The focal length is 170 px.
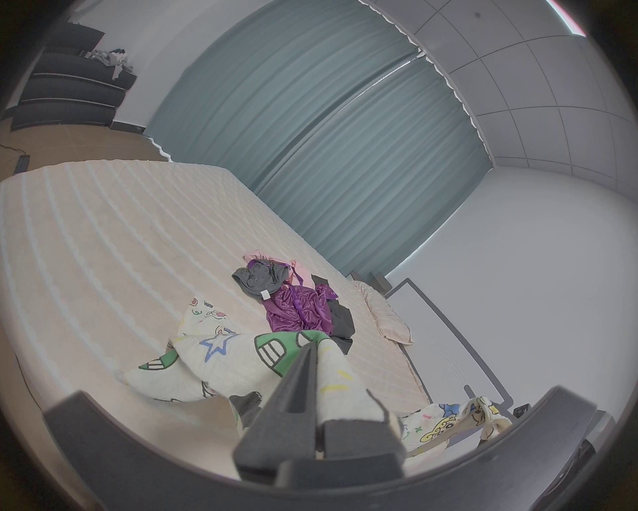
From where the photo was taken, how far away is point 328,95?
49.50 inches

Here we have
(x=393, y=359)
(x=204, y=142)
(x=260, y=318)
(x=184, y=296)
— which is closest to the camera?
(x=184, y=296)

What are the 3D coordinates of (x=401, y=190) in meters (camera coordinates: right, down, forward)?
(0.891, -0.689, 1.664)

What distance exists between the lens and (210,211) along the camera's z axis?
61.3 centimetres

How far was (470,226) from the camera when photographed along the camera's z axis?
146.3 cm

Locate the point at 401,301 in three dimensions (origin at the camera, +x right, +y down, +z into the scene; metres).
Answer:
(0.842, 0.472, 1.616)

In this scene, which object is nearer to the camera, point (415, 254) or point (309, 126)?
point (309, 126)

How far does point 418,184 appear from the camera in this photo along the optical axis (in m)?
1.65

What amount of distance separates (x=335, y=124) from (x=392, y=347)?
1.95m

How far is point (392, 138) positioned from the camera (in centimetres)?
144.6

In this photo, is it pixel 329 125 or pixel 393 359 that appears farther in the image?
pixel 329 125

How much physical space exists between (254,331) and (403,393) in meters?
0.85

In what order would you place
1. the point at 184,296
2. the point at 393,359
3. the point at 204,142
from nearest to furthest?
the point at 184,296
the point at 393,359
the point at 204,142

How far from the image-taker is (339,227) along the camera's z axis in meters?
1.79

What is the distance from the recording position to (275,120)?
133.5 cm

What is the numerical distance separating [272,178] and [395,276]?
1722 millimetres

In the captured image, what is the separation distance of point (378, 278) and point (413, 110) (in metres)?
1.93

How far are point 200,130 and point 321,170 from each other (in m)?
1.33

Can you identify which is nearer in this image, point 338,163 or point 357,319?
point 357,319

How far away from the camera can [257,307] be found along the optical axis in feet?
1.51

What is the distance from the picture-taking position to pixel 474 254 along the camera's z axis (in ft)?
4.16

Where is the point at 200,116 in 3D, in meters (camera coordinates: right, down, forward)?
(-1.197, -1.401, 1.226)

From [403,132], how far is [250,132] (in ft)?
5.00
